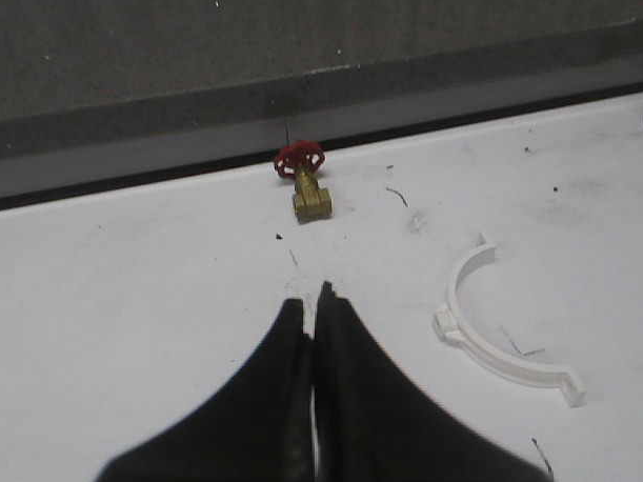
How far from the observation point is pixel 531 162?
20.92 inches

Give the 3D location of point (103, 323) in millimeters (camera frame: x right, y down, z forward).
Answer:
(-172, 65, 413)

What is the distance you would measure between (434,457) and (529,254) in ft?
1.367

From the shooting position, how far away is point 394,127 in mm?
570

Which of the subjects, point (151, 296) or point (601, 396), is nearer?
point (601, 396)

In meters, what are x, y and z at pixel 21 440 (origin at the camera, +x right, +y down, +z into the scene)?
(-0.199, 0.132, 0.350)

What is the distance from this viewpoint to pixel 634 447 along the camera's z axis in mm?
329

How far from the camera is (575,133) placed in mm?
563

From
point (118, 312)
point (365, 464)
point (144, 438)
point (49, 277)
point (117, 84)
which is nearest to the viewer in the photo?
point (365, 464)

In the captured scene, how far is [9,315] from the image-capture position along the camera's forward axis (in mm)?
424

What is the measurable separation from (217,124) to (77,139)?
0.130 meters

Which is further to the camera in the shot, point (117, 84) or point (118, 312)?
point (117, 84)

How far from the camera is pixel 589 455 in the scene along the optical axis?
12.90 inches

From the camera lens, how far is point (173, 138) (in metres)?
0.511

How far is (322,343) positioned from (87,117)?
43.9 centimetres

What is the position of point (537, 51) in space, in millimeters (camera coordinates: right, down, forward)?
(223, -196, 530)

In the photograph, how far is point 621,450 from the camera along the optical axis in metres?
0.328

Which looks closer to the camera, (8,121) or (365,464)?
(365,464)

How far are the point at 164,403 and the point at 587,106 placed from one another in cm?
54.8

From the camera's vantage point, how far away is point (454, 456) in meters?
0.063

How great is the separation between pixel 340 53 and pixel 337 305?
1.467ft

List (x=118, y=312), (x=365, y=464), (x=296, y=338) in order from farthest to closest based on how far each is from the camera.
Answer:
(x=118, y=312)
(x=296, y=338)
(x=365, y=464)

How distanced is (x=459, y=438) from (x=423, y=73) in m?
0.499
